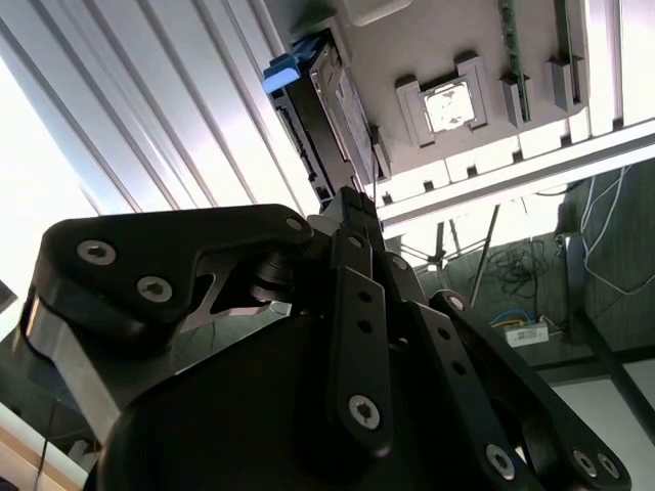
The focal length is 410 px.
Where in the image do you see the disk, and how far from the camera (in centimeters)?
[325,117], 19.3 centimeters

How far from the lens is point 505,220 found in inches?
52.67

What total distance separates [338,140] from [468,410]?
0.151m

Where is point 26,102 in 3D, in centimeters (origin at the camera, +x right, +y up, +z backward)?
(-26.9, 12.6, -35.8)

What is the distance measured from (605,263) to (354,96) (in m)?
1.465

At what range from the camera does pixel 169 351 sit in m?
0.076

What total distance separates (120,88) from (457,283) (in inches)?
52.87

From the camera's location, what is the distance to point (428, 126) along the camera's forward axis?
1.080 feet

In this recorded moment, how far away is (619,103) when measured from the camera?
12.88 inches

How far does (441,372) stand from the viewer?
8.2 cm

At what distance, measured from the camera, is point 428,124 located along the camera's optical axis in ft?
1.078

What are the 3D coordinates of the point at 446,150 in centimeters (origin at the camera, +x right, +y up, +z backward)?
(10.4, 8.0, -34.8)

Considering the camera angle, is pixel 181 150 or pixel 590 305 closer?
pixel 181 150

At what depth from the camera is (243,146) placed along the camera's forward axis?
0.368 meters

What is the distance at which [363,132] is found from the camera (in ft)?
0.952

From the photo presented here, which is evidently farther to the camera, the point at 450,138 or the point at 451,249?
the point at 451,249

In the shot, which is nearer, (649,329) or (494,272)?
(494,272)

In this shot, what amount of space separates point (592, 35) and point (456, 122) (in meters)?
0.115
